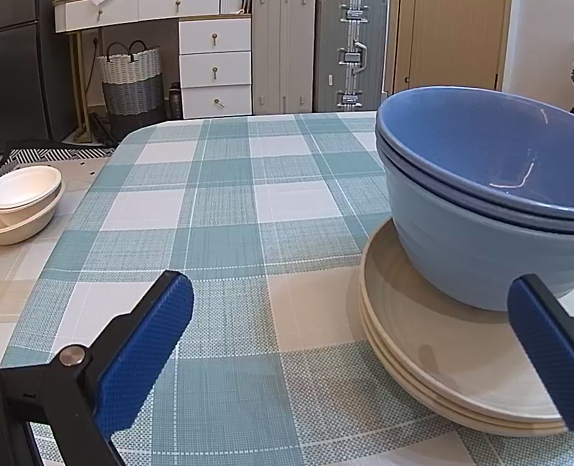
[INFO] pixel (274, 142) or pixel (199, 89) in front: pixel (274, 142)
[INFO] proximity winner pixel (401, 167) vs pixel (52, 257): pixel (401, 167)
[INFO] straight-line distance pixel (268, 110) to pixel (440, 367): 212.3 centimetres
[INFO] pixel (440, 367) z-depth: 21.7 centimetres
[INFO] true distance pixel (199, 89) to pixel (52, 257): 196.6 centimetres
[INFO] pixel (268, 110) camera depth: 217.2 centimetres
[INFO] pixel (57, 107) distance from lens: 197.8 centimetres
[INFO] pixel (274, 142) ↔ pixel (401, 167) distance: 42.3 centimetres
